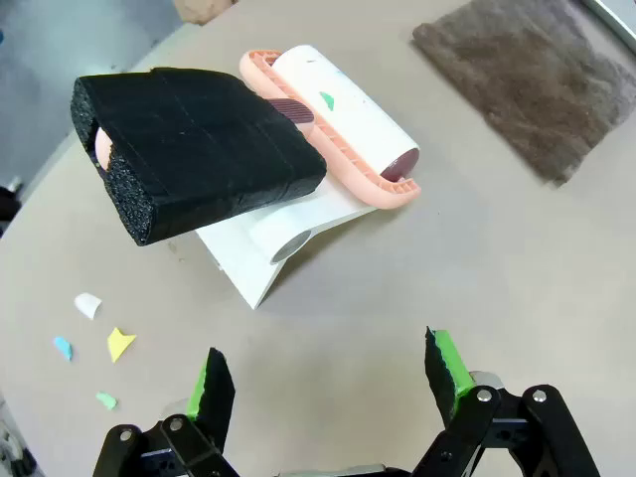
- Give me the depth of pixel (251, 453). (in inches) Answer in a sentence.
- The depth is 9.2 in.
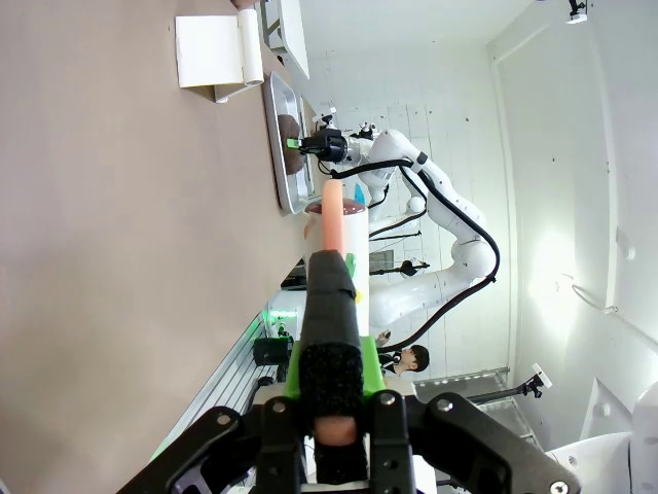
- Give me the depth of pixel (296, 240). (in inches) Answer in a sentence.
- The depth is 40.4 in.
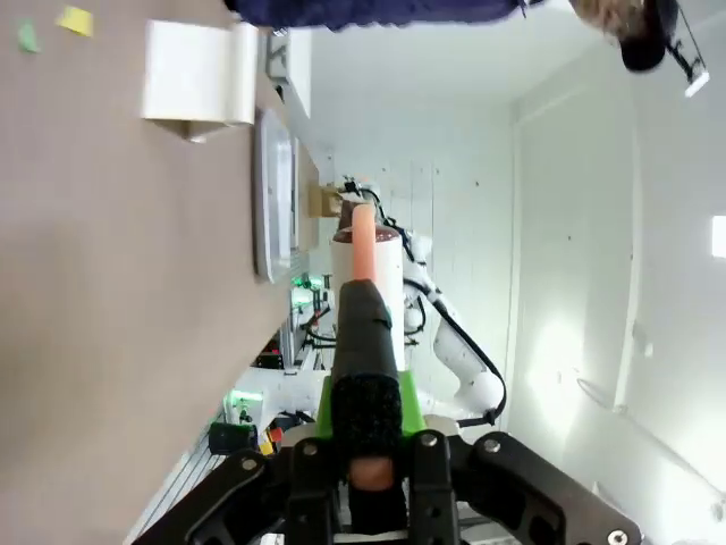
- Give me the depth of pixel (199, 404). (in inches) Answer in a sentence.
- The depth is 18.4 in.
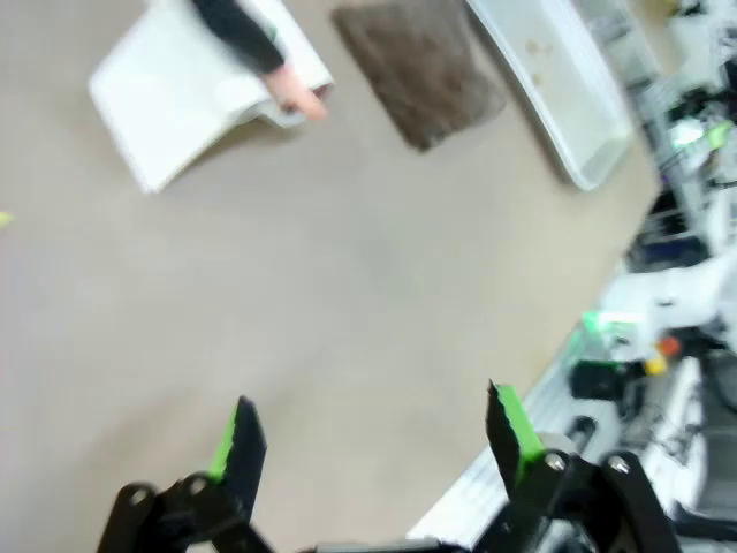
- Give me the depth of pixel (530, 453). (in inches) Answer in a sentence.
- The depth is 4.0 in.
